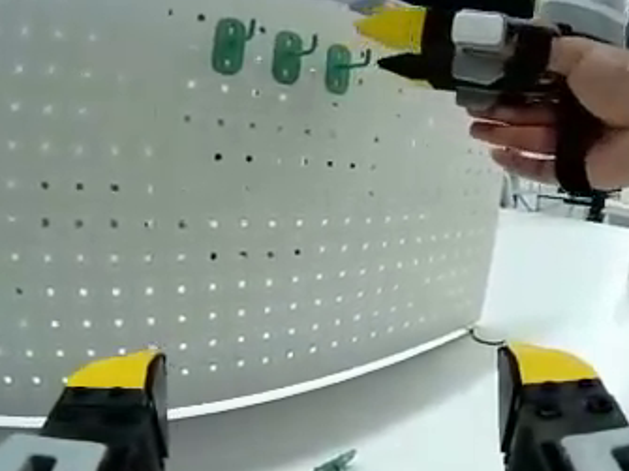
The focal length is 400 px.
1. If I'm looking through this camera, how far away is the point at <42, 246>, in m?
0.232 m.
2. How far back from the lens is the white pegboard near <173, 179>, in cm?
27.3 cm.
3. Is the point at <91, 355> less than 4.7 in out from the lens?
No.
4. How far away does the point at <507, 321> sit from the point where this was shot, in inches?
22.6 in.
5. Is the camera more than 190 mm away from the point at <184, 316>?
Yes.
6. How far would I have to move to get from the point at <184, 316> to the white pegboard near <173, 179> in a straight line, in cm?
10.9 cm.
